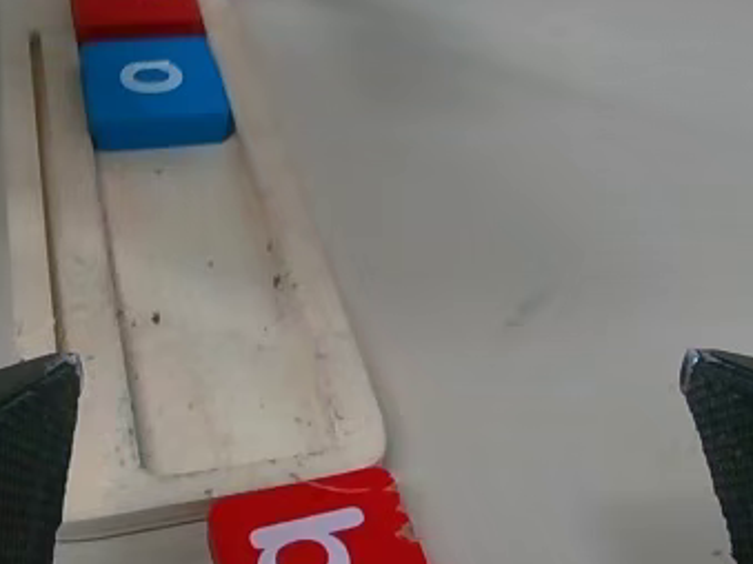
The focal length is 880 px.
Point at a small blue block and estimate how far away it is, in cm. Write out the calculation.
Location: (156, 92)
Opposite edges: (85, 97), (222, 89)
Size in pixels = sqrt((222 - 85)^2 + (97 - 89)^2) = 137 px
True size ≈ 3.0 cm
Distance from the camera = focal length * true size / size in pixels = 880 * 3.0 / 137 = 19.3 cm
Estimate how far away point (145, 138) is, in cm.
19.2
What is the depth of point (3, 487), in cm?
7.7
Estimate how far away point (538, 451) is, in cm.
15.3
